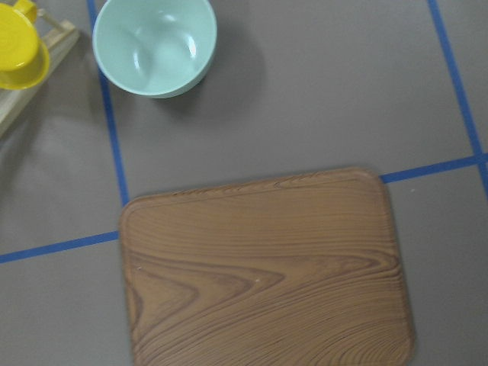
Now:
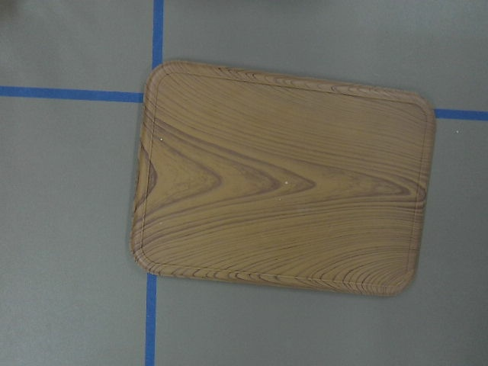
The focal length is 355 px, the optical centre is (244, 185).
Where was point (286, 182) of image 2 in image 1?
[257, 280]
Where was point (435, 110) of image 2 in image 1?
[381, 177]
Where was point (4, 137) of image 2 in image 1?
[19, 295]
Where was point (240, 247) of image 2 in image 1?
[230, 351]
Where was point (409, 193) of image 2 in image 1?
[378, 263]
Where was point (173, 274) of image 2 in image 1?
out of view
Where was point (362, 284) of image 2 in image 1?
[359, 365]
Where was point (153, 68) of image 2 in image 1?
[122, 209]
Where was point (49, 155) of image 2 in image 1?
[56, 301]
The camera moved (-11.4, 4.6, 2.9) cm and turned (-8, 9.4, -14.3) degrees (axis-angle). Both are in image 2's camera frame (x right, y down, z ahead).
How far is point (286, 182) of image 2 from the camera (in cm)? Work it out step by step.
In image 1: (257, 280)
Lens distortion: small
With the camera's turn undone = (257, 280) rotated by (8, -9.4, 14.3) degrees = (182, 223)
Parallax in x = 182 - 286 = -104 px
Pixels from centre = 182 - 244 = -62 px
Depth = (focal length * move right - pixels from centre * move ahead) / parallax = (355 * (-11.4) - (-62) * 2.9) / (-104) = (-4047 - (-179.8)) / (-104) = -3867.2 / (-104) = 37.2 cm
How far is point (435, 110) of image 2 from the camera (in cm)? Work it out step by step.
In image 1: (381, 177)
Lens distortion: small
With the camera's turn undone = (381, 177) rotated by (8, -9.4, 14.3) degrees = (323, 155)
Parallax in x = 323 - 435 = -112 px
Pixels from centre = 323 - 244 = 79 px
Depth = (focal length * move right - pixels from centre * move ahead) / parallax = (355 * (-11.4) - 79 * 2.9) / (-112) = (-4047 - 229.1) / (-112) = -4276.1 / (-112) = 38.2 cm
